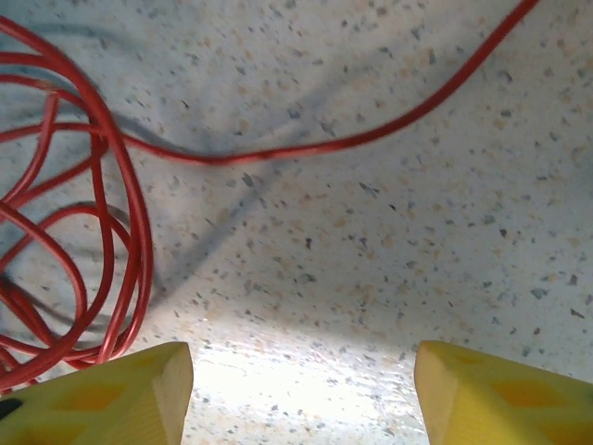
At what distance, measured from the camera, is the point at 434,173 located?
111 millimetres

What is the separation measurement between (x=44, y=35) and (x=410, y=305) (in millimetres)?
162

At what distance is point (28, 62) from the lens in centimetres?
13.2

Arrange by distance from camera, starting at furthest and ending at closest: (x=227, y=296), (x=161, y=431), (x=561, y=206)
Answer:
(x=227, y=296), (x=561, y=206), (x=161, y=431)

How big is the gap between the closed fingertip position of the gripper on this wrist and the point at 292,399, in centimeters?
4.2

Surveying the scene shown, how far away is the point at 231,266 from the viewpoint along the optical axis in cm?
12.6

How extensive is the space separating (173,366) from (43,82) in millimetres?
120

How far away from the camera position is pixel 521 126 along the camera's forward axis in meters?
0.105

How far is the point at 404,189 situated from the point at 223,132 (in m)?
0.063

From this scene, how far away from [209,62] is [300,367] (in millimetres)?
108

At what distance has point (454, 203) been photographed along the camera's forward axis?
111mm

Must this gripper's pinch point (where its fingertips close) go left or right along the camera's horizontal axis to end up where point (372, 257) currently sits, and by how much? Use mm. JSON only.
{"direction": "right", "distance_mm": 23}

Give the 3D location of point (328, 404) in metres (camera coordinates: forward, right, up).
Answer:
(0.123, 0.010, -0.061)

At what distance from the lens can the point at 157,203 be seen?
130 millimetres

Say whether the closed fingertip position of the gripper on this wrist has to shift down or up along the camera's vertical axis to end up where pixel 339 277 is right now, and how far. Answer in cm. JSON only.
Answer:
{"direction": "up", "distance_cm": 1.8}

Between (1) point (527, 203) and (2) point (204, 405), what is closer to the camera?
(1) point (527, 203)

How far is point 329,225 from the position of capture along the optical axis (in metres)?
0.118

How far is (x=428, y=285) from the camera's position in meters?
0.114

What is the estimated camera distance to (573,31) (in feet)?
0.331

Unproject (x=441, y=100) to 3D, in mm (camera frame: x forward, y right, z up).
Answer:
(109, 43, 38)

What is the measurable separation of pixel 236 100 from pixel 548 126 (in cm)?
9.5

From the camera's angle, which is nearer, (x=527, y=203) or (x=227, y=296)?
(x=527, y=203)

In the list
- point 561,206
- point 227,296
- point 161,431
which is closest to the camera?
point 161,431

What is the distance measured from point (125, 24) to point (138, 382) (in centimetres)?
12.0

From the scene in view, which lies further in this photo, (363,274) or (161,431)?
(363,274)

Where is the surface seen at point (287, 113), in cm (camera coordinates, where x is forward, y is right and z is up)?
(11.8, -0.3, 3.7)

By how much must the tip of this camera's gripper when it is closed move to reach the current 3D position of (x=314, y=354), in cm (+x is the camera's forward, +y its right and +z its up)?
(3.0, 0.4, -0.9)
